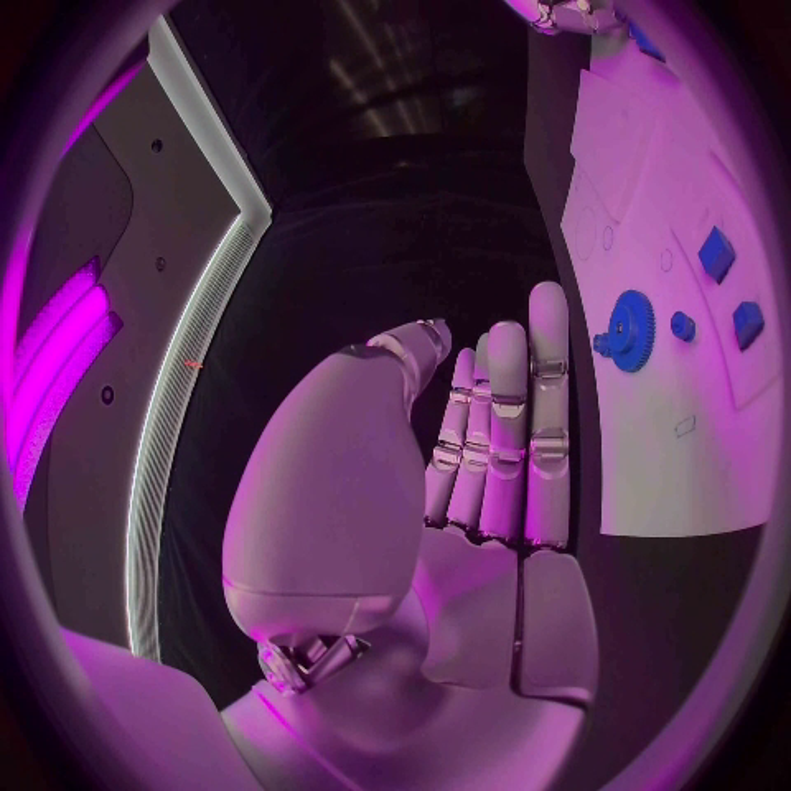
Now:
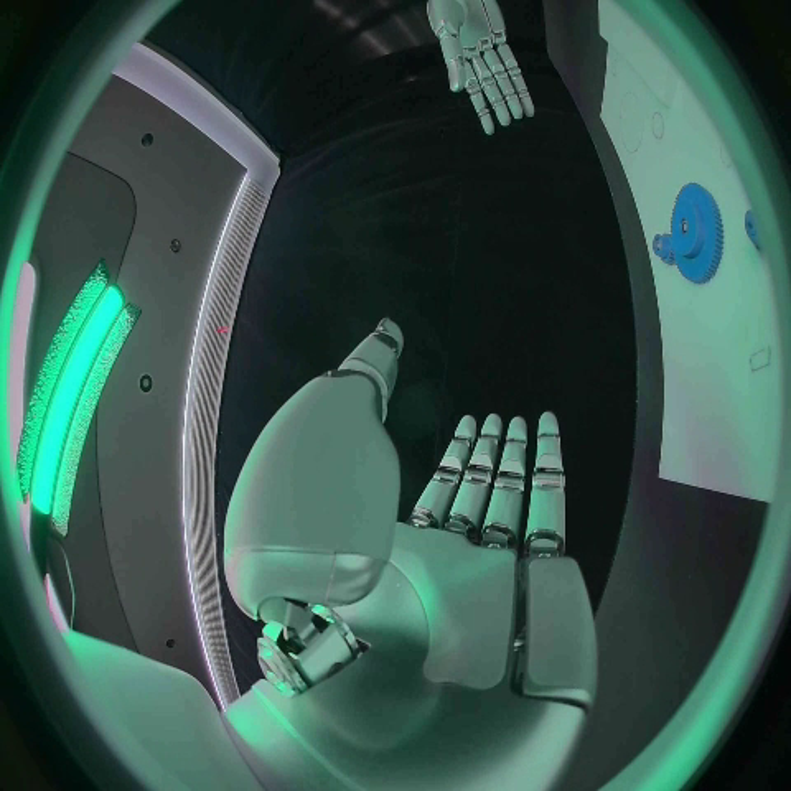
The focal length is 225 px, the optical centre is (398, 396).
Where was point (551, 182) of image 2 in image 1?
[515, 273]
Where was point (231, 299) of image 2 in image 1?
[204, 334]
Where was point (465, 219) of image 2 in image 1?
[436, 302]
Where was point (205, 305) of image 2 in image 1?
[178, 333]
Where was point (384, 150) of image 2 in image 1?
[369, 226]
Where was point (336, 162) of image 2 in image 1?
[324, 227]
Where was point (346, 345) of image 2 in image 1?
hidden
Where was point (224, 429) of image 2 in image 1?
[179, 465]
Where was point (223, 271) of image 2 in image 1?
[201, 303]
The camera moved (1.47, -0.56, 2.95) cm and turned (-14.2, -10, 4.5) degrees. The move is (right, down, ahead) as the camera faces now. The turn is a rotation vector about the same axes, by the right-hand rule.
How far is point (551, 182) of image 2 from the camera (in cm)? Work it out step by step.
Same point in image 1: (515, 273)
Lens distortion: too large to triangulate
Depth ≈ 49.8 cm
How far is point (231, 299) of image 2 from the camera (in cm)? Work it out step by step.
Same point in image 1: (204, 334)
Lens distortion: too large to triangulate
Depth ≈ 120.2 cm
